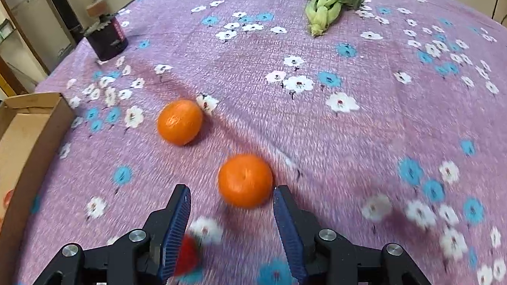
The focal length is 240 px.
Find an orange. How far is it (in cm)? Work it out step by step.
Pixel: (244, 178)
Edges: (218, 181), (272, 181)
Size in pixels = 272 - 218 = 54 px
Actual size ≈ 3.3 cm
Distance = focal length · actual size / size in pixels = 240 · 3.3 / 54 = 14.7 cm
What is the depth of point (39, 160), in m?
0.192
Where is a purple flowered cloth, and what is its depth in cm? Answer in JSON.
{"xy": [393, 122], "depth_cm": 15.6}
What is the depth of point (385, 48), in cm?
21.4
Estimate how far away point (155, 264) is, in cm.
6.5
